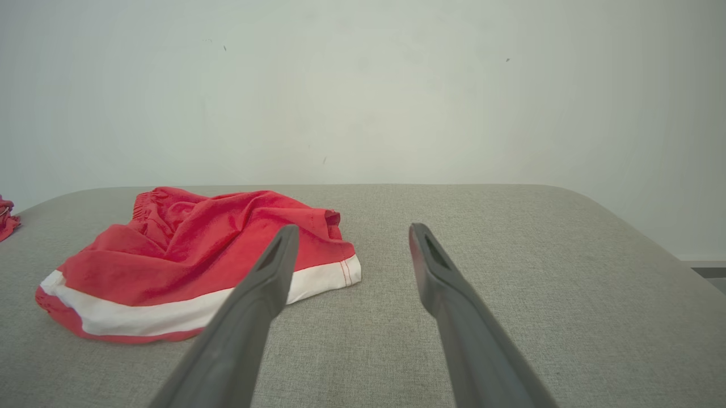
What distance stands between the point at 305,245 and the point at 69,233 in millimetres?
370

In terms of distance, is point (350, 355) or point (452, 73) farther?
point (452, 73)

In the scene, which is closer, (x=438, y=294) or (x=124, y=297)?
(x=438, y=294)

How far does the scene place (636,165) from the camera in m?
0.59

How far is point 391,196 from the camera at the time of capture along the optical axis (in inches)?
17.08

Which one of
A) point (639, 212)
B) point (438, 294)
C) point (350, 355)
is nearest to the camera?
point (438, 294)

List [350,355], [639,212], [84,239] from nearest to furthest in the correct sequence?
[350,355], [84,239], [639,212]

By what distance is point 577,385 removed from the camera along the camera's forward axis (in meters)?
0.18

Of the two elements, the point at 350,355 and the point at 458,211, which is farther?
the point at 458,211

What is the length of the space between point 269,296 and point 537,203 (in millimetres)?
439

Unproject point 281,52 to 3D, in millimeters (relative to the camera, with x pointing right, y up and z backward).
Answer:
(-168, 356, -562)

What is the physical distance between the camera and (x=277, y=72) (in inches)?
22.81

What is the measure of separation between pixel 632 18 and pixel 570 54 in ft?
0.39

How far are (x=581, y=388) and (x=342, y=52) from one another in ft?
2.04

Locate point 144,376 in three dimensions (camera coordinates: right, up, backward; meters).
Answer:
(-0.165, -0.115, -0.201)

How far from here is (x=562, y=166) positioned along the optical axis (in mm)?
608

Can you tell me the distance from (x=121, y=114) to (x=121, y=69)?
106 mm

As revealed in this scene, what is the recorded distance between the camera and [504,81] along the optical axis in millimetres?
546

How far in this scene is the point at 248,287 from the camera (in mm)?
80

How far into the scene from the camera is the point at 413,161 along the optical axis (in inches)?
25.13

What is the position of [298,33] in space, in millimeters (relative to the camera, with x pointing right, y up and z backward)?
(-130, 384, -543)

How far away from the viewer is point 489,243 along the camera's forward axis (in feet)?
1.03

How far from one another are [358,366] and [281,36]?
0.62 metres
